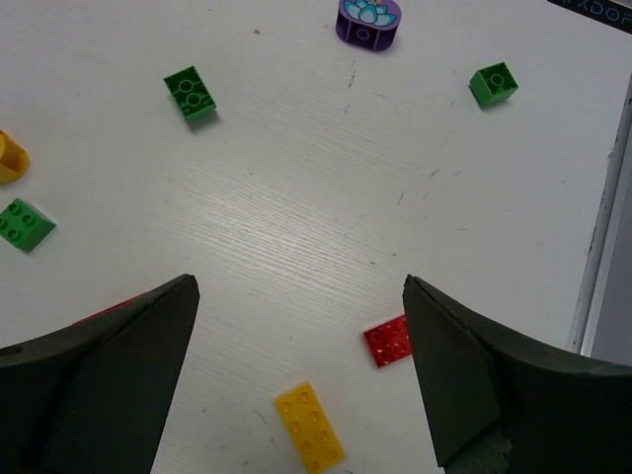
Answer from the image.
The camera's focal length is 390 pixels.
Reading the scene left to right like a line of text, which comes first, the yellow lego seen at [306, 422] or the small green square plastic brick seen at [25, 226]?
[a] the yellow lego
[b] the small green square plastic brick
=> b
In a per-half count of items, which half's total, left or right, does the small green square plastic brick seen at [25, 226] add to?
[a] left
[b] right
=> a
